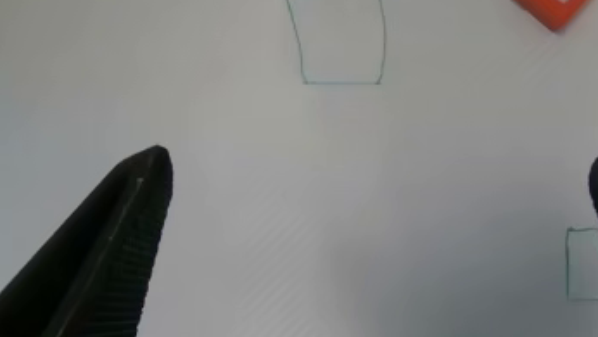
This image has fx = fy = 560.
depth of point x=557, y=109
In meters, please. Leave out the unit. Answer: 0.278
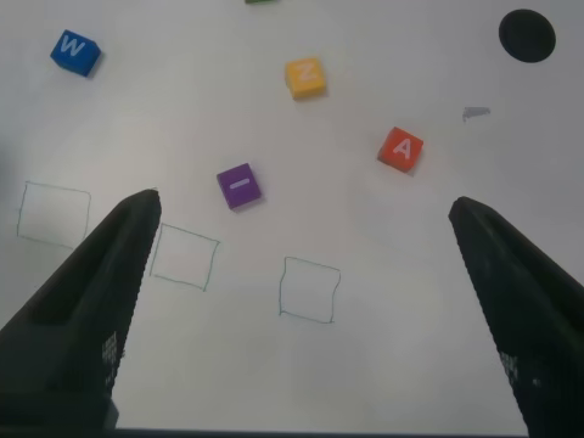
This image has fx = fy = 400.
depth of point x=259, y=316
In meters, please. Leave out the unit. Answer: 0.334
